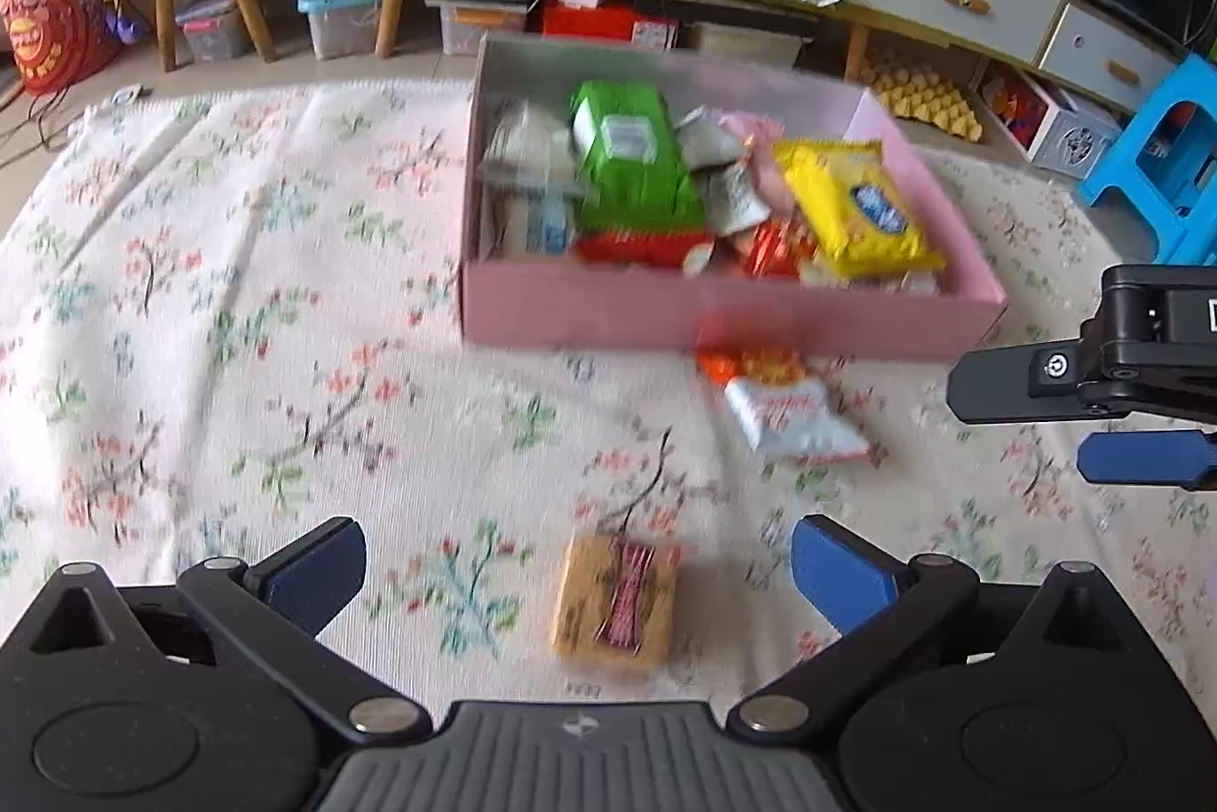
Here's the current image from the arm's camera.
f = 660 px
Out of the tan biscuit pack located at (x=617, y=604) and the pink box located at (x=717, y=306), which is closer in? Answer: The tan biscuit pack.
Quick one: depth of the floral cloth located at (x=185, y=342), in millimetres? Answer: About 247 millimetres.
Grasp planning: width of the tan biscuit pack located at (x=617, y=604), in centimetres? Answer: About 3.5 centimetres.
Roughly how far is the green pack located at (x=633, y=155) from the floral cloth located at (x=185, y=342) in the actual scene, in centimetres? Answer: About 21.1 centimetres.
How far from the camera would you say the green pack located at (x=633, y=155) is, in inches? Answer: About 11.0 inches.
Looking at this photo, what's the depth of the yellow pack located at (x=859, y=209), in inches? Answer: About 11.0 inches.
